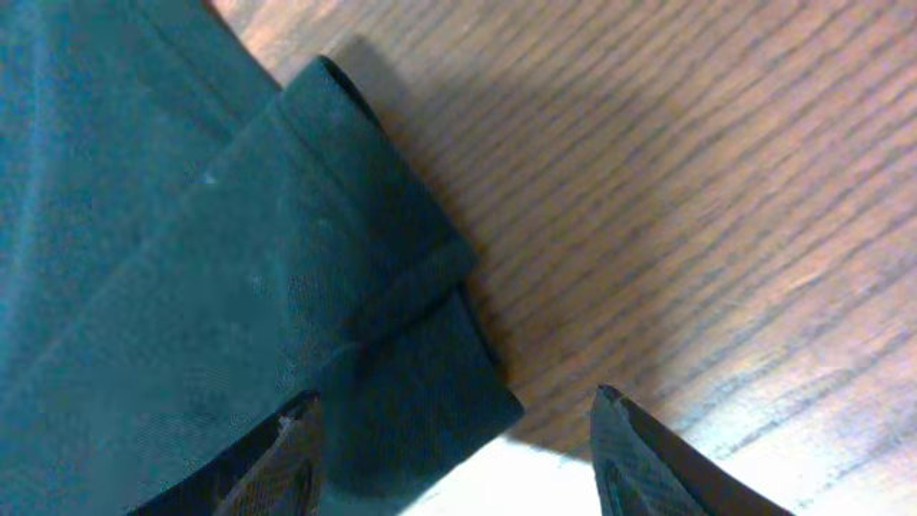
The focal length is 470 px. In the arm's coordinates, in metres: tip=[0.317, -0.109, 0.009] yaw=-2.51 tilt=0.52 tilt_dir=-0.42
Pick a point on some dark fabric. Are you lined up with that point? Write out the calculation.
Dark fabric: pixel (237, 258)
Going straight down, the gripper lands at: (476, 399)
Error right in the picture ≈ -0.069 m
Error up in the picture ≈ 0.034 m
Picture right, in the arm's axes = (cos(yaw), sin(yaw)) = (cos(-2.51), sin(-2.51)) = (-0.807, -0.590)
Picture up, in the arm's axes = (-sin(yaw), cos(yaw)) = (0.590, -0.807)
Move = error right * picture right + error up * picture up = -0.069 * (-0.807, -0.590) + 0.034 * (0.590, -0.807) = (0.076, 0.013) m
New position = tip + move = (0.317, -0.109) + (0.076, 0.013) = (0.393, -0.096) m
Distance to move = sqrt(0.076^2 + 0.013^2) = 0.077 m
Lined up (within 0.02 m)? 0.077 >= 0.02, so no
